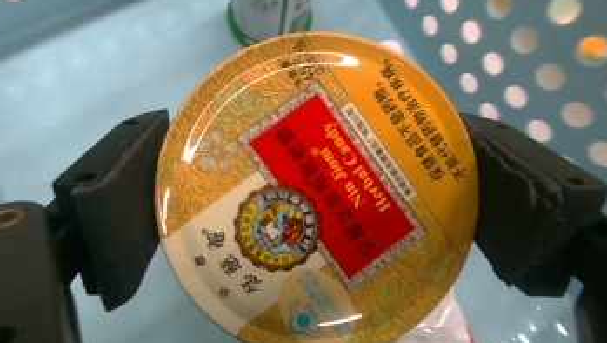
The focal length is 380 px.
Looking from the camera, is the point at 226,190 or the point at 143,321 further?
the point at 143,321

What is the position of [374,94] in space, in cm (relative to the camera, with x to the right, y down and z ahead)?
(1.4, -1.5, 7.5)

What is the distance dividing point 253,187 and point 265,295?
0.069 feet

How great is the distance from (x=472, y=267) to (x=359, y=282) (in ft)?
0.362

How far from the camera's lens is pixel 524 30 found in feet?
0.421

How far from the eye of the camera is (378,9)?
0.610ft

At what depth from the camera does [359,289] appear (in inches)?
2.92

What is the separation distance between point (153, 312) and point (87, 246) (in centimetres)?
9.6

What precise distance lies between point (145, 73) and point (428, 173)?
0.454 feet

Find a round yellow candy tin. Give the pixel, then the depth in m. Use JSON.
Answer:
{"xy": [315, 192], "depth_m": 0.073}

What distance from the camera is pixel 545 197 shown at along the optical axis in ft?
0.214

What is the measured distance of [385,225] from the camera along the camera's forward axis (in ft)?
0.245

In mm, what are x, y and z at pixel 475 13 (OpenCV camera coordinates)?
(63, -58, 141)

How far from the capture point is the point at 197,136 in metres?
0.071

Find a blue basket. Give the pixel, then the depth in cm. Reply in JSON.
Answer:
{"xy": [543, 40], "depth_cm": 12.4}

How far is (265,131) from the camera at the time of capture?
7.2 cm

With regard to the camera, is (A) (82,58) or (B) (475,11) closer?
(B) (475,11)

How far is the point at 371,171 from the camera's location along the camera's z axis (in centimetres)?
7.4

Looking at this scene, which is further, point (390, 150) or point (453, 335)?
point (453, 335)
